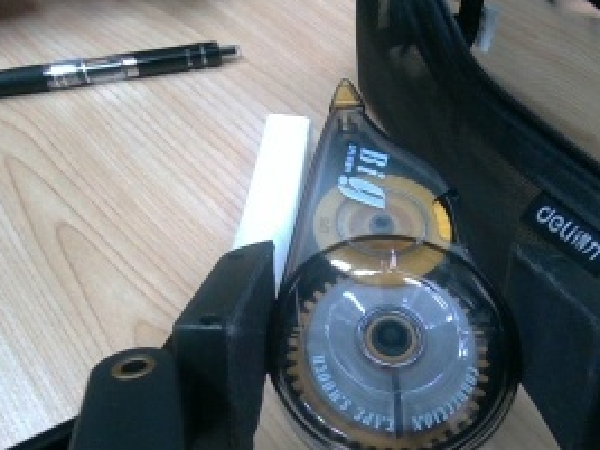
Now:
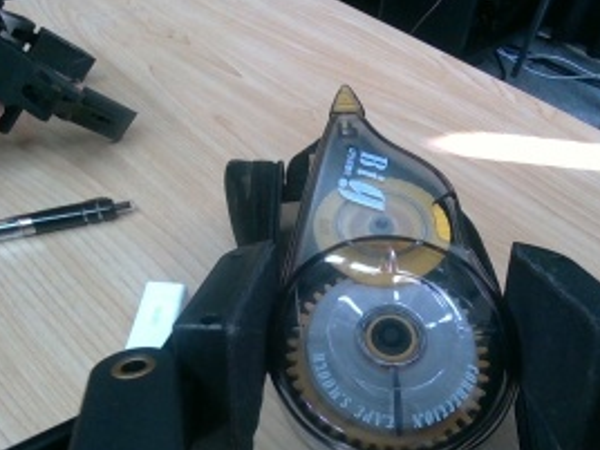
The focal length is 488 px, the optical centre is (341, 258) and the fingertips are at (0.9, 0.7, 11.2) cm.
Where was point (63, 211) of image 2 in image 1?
[166, 53]
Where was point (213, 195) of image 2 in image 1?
[322, 47]
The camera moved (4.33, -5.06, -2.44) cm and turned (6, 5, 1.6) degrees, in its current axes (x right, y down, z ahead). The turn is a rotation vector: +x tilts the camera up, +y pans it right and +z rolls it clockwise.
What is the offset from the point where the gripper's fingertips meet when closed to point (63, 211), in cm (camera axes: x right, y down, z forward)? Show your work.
Same point in image 1: (166, 53)
Lens distortion: small
With the camera's turn undone = (166, 53) rotated by (-6, -5, -1.6) degrees = (119, 110)
Parallax in y = 110 - 211 = -101 px
Pixels from centre = 110 - 258 = -148 px
Depth = (focal length * move down - pixels from centre * move ahead) / parallax = (488 * (-5.06) - (-148) * (-2.44)) / (-101) = (-2469.28 - 361.12) / (-101) = -2830.4 / (-101) = 28.0 cm
Right of the camera = (x - centre x) * depth / focal length = (63 - 341) * 28.0 / 488 = -16.0 cm
Down from the camera = (y - centre y) * depth / focal length = (211 - 258) * 28.0 / 488 = -2.7 cm
From the fingertips = (right, down, depth) - fingertips = (-16.0, -2.7, 28.0) - (0.9, 0.7, 11.2) = (-16.9, -3.4, 16.8) cm
Is that point where the fingertips would close? no
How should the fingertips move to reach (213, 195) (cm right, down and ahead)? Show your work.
Same point in image 1: (322, 47)
Lens distortion: small
With the camera's turn undone = (322, 47) rotated by (-6, -5, -1.6) degrees = (276, 105)
Parallax in y = 105 - 195 = -90 px
Pixels from centre = 105 - 258 = -153 px
Depth = (focal length * move down - pixels from centre * move ahead) / parallax = (488 * (-5.06) - (-153) * (-2.44)) / (-90) = (-2469.28 - 373.32) / (-90) = -2842.6 / (-90) = 31.6 cm
Right of the camera = (x - centre x) * depth / focal length = (213 - 341) * 31.6 / 488 = -8.3 cm
Down from the camera = (y - centre y) * depth / focal length = (195 - 258) * 31.6 / 488 = -4.1 cm
From the fingertips = (right, down, depth) - fingertips = (-8.3, -4.1, 31.6) - (0.9, 0.7, 11.2) = (-9.2, -4.8, 20.4) cm
Is that point where the fingertips would close? no
